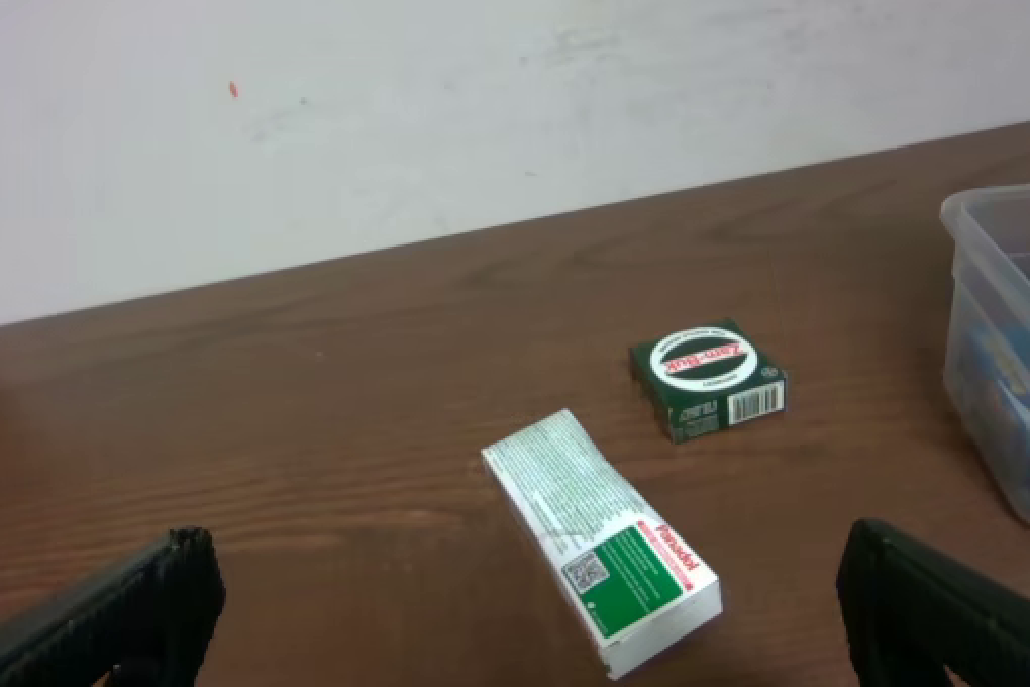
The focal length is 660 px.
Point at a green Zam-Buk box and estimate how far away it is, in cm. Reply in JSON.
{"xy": [713, 382], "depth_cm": 33.5}
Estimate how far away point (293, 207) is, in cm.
59.8
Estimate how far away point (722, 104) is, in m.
0.56
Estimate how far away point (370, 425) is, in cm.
40.2
